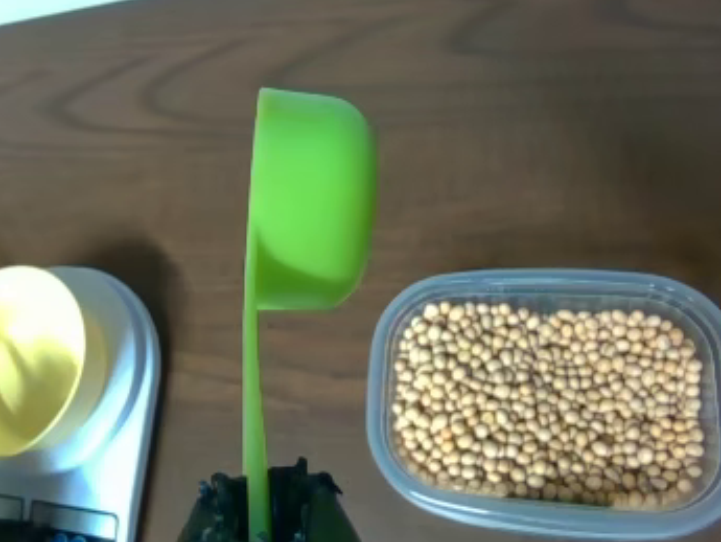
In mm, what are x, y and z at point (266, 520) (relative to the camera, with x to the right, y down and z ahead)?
(-12, 31, 84)

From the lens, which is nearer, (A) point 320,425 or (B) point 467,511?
(B) point 467,511

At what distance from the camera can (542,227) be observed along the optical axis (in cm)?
43.3

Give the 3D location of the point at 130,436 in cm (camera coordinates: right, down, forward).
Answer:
(-14.6, 10.5, 40.9)

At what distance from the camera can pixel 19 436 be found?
1.309 ft

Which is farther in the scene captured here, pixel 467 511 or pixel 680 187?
pixel 680 187

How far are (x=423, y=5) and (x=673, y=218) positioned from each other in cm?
22.7

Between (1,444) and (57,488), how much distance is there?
4.8 centimetres

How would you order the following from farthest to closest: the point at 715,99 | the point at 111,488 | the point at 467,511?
the point at 715,99 → the point at 111,488 → the point at 467,511

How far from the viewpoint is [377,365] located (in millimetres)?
345

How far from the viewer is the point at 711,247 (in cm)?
40.9

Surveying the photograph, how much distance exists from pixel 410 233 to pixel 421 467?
0.17m

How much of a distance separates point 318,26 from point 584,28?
0.18 m

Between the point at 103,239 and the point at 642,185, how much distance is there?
0.36m

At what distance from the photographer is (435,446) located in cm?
33.3

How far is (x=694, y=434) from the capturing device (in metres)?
0.33

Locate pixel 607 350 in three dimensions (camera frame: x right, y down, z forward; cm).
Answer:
(11.8, 3.9, 35.4)

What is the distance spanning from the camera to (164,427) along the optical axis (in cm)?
43.1

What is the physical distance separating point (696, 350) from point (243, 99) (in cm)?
34.2

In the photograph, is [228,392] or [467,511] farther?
[228,392]

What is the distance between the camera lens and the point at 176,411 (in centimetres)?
43.4

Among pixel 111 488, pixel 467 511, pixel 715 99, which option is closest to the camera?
pixel 467 511

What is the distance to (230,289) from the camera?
0.46m
